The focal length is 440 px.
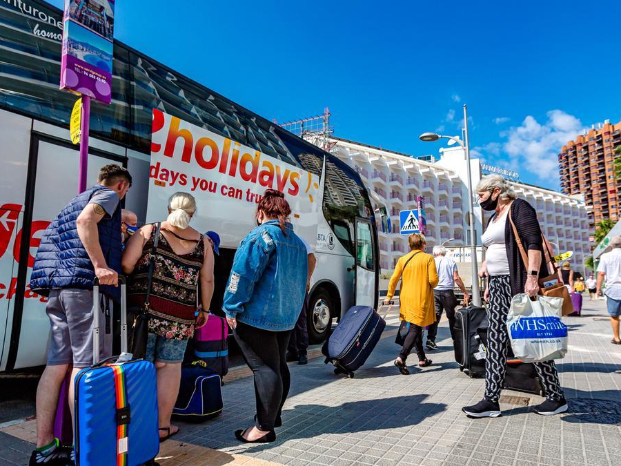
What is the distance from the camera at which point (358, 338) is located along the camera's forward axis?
520 cm

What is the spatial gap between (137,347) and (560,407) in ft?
10.9

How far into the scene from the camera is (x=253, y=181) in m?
6.83

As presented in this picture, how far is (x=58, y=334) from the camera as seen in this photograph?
285cm

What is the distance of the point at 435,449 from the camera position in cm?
287

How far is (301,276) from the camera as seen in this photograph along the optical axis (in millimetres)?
3344

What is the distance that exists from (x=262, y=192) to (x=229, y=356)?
9.01 feet

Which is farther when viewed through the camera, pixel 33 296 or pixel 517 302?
pixel 33 296

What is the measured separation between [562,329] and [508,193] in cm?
121

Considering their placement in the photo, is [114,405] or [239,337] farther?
[239,337]

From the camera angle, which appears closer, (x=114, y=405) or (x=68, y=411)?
(x=114, y=405)

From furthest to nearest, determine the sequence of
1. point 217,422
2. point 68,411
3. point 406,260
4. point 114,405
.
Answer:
point 406,260, point 217,422, point 68,411, point 114,405

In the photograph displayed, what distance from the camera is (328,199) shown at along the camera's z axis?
8.74m

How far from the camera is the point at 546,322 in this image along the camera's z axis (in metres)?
3.24

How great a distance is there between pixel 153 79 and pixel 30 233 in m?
2.45

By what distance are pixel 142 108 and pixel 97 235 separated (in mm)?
2987

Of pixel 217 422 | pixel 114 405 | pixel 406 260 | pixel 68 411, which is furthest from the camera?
pixel 406 260

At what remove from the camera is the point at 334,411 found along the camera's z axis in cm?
385

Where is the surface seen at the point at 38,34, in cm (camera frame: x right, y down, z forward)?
(-253, -186, 432)

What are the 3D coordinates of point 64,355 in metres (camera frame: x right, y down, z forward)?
(-1.52, 0.76, 2.86)

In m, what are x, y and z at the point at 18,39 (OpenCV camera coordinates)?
(-2.61, -1.75, 4.17)

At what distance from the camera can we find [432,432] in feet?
10.5

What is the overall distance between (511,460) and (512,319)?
3.54 ft
